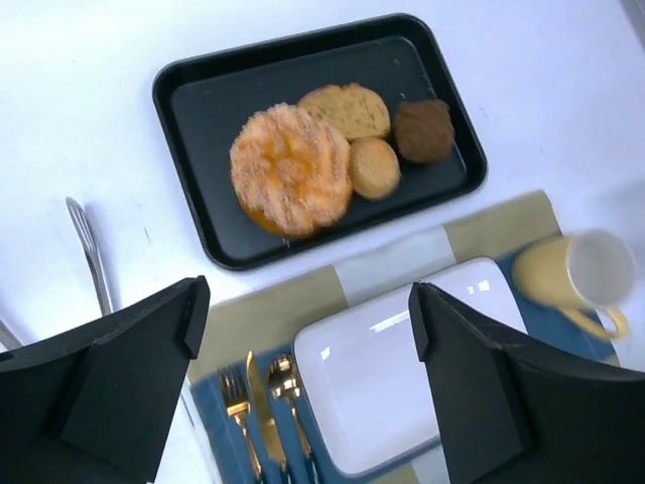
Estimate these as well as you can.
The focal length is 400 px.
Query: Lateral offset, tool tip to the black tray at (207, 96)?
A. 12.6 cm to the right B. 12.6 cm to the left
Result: B
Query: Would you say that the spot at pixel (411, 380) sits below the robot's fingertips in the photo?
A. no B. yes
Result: B
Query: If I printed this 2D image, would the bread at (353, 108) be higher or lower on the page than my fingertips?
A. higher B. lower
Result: A
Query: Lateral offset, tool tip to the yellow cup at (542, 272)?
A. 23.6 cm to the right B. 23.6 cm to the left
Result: A
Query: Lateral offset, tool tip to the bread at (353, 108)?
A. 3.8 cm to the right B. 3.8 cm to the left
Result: A
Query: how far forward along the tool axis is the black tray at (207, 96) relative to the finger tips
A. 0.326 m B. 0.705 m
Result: A
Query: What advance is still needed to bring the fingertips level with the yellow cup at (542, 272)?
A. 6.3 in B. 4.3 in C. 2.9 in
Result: A
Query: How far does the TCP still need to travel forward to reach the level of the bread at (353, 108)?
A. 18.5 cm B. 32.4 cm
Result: B
